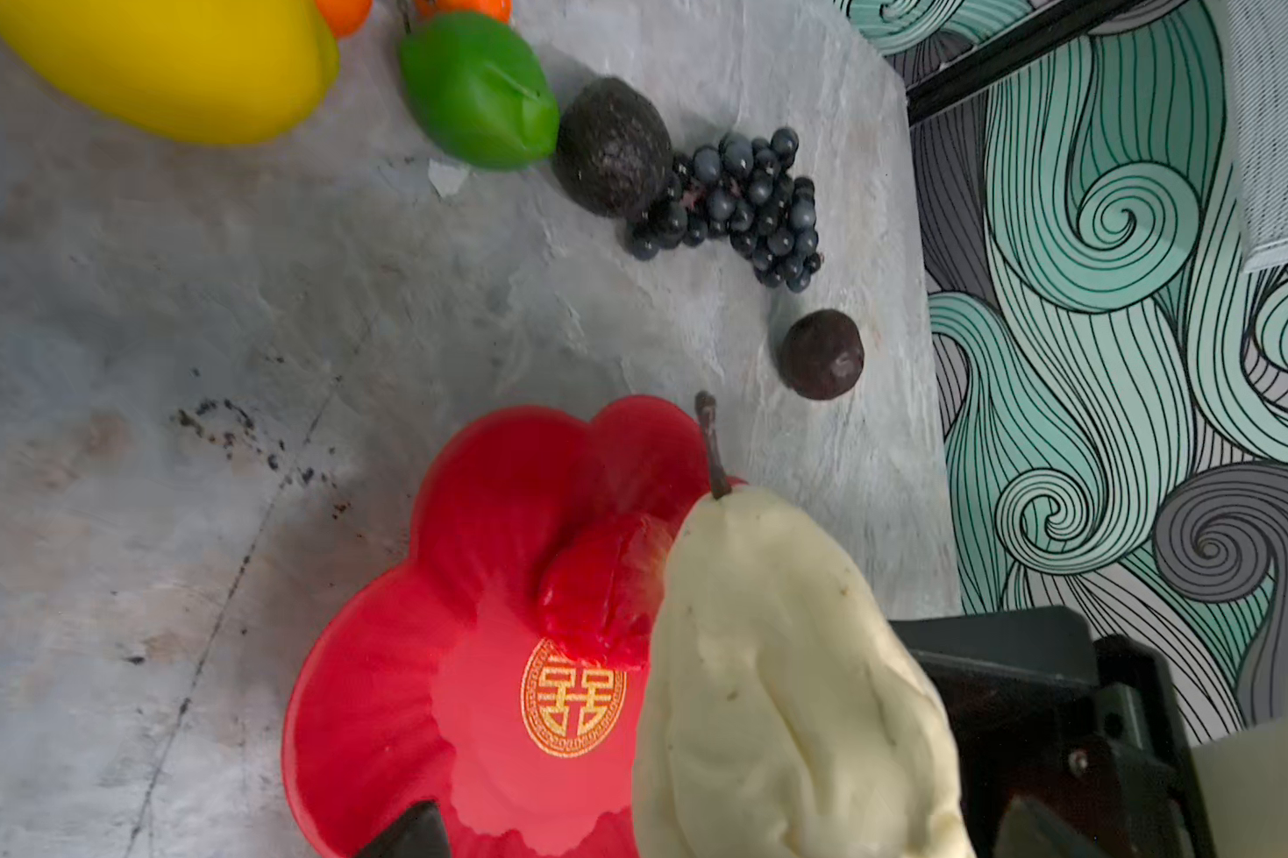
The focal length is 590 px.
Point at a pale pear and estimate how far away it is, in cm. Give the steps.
Location: (795, 737)
Endpoints: (639, 719), (954, 743)
Apparent size = sqrt((954 - 639)^2 + (743 - 719)^2) = 316 px
Real size: about 5.4 cm
Distance = focal length * real size / apparent size = 590 * 5.4 / 316 = 10.1 cm
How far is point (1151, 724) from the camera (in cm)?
14.3
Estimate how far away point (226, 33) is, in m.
0.171
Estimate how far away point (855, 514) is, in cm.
50.9
